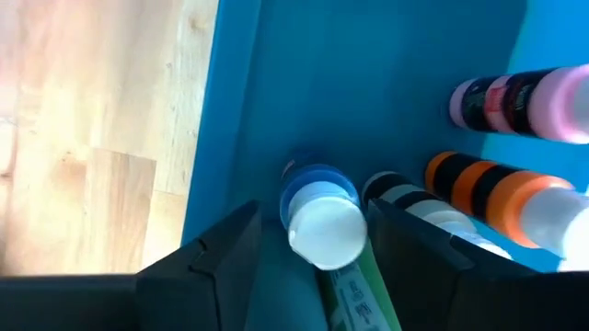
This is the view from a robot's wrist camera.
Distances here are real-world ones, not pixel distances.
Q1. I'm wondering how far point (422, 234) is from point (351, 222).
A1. Roughly 2.9 centimeters.

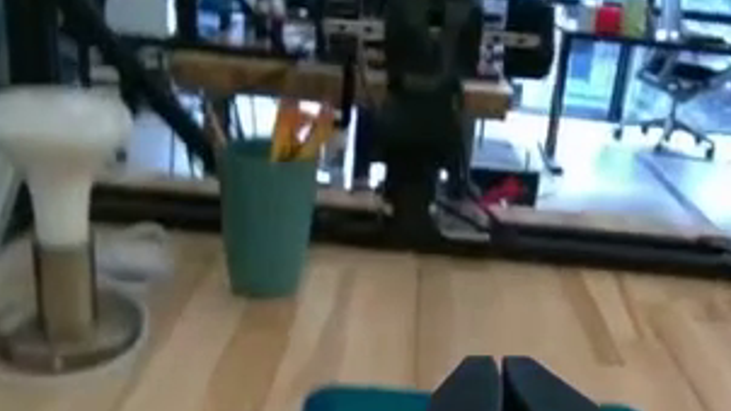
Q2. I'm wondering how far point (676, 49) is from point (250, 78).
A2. Roughly 310.6 centimeters.

